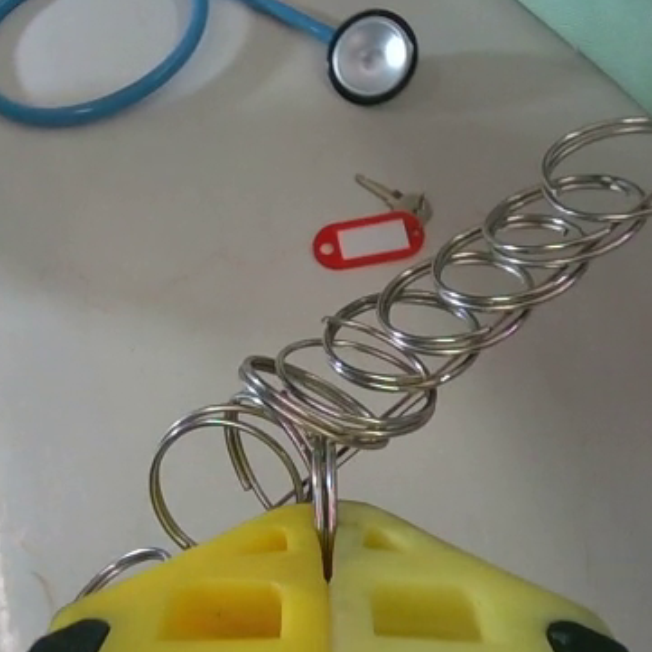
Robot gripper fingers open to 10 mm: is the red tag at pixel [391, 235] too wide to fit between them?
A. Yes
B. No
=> A.
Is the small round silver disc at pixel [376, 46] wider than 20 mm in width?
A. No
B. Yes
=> B.
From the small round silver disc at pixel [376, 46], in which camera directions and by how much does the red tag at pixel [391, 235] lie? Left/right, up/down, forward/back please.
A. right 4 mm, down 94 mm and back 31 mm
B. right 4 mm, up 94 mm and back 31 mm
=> A.
